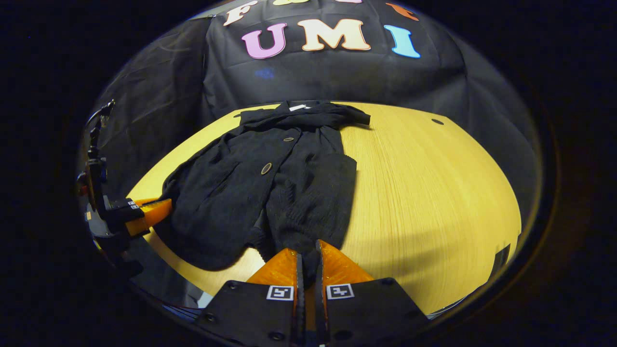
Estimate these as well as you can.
[request] Quick one: depth of pixel [299, 264]? Reply in plain English.
[reply] The depth of pixel [299, 264] is 105 mm.
[request] For pixel [426, 140] and pixel [317, 235], how much farther from the camera is the first? Reply in plain English.
[reply] From the camera, pixel [426, 140] is more distant than pixel [317, 235] by 137 mm.
[request] Pixel [437, 224] closer than 300 mm to the lens? (yes/no)
[reply] Yes.
[request] Report the depth difference of pixel [360, 130] with respect to pixel [341, 292]. Reply in plain English.
[reply] Taking pixel [341, 292] as the reference, pixel [360, 130] is farther away by 283 mm.
[request] From this vantage point, how far off is pixel [262, 146]? Reply in plain English.
[reply] Along the camera's viewing axis, pixel [262, 146] is 310 mm out.
[request] Roughly how far is pixel [262, 146] from pixel [426, 140] in the actual scene? Reply in plain English.
[reply] Pixel [262, 146] and pixel [426, 140] sit about 395 mm from each other.
